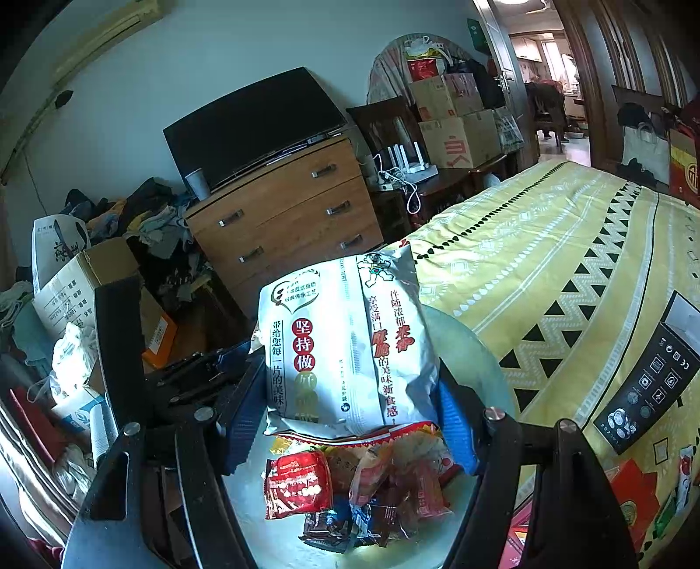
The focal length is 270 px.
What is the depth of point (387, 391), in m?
0.089
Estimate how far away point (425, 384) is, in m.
0.089
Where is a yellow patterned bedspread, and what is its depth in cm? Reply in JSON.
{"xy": [565, 263], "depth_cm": 41.9}
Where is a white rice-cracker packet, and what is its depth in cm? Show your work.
Pixel: (351, 358)
Opposite edges: (266, 362), (427, 332)
Span in pixels = √((427 − 266)² + (362 − 332)²) = 164 px
True span ≈ 6.3 cm
Distance from the camera = focal length × true span ÷ span in pixels = 270 × 6.3 ÷ 164 = 10.4 cm
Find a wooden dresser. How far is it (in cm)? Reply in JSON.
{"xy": [302, 210], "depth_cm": 106.9}
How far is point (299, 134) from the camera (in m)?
1.081
